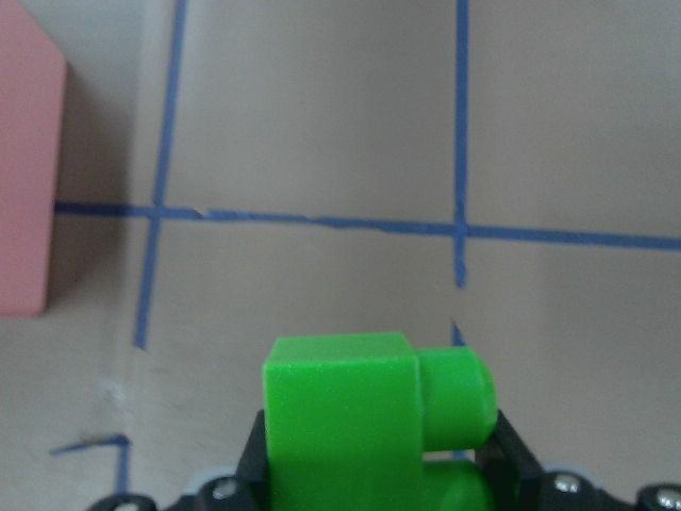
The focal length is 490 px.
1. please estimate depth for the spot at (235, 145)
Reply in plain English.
Maybe 40.0 cm.
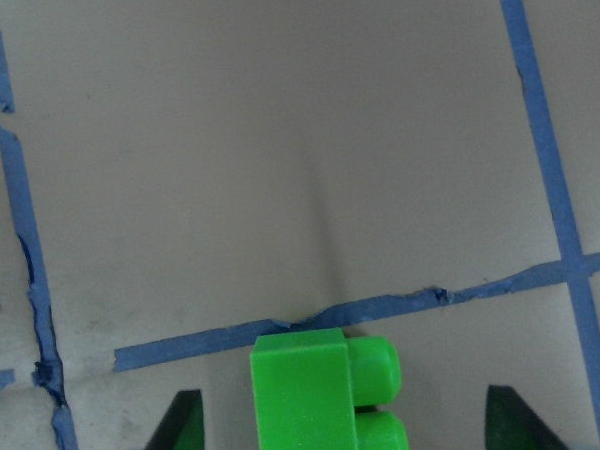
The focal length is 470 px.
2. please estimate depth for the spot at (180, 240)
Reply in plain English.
Maybe 21.2 cm.
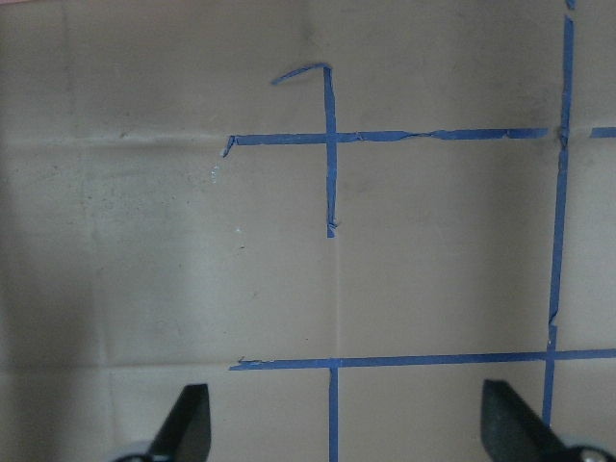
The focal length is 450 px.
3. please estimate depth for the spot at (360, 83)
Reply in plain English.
Maybe 44.5 cm.
